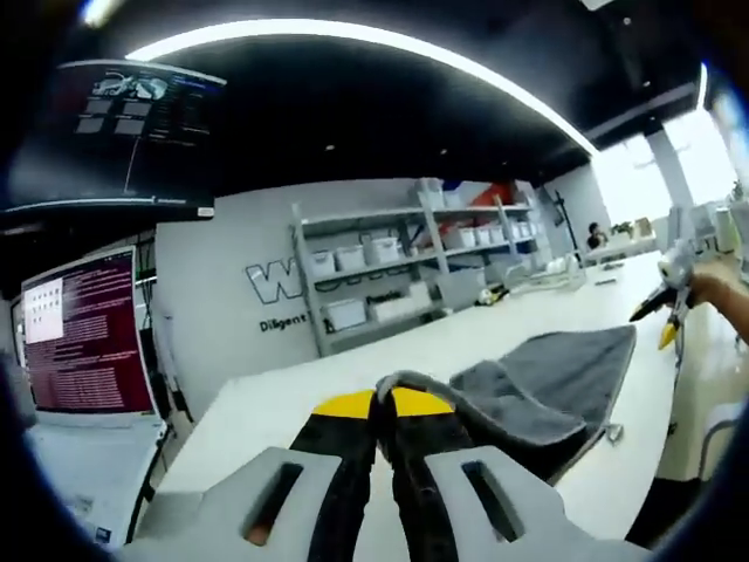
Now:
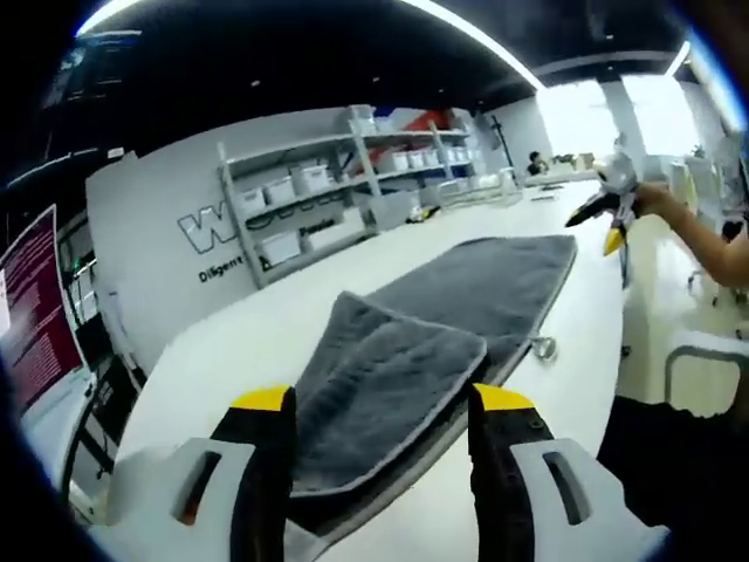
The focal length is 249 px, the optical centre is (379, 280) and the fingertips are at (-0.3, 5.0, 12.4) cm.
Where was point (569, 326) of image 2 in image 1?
[632, 412]
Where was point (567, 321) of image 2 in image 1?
[629, 408]
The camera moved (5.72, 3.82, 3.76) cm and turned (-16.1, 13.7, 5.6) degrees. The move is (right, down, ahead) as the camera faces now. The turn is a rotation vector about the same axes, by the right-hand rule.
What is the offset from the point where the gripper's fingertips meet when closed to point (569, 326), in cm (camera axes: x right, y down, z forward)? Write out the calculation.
Match in image 1: (632, 412)
Lens distortion: too large to triangulate
Depth ≈ 20.9 cm
Right of the camera ≈ 20.6 cm
Down from the camera ≈ 4.9 cm
Offset = (right, down, depth) - fingertips = (20.6, 4.9, 20.9) - (-0.3, 5.0, 12.4) = (20.9, -0.1, 8.5) cm
Between the fingers? no
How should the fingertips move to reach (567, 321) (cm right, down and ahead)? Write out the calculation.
Match in image 1: (629, 408)
Lens distortion: too large to triangulate
Depth ≈ 21.7 cm
Right of the camera ≈ 20.9 cm
Down from the camera ≈ 4.6 cm
Offset = (right, down, depth) - fingertips = (20.9, 4.6, 21.7) - (-0.3, 5.0, 12.4) = (21.2, -0.4, 9.3) cm
Between the fingers? no
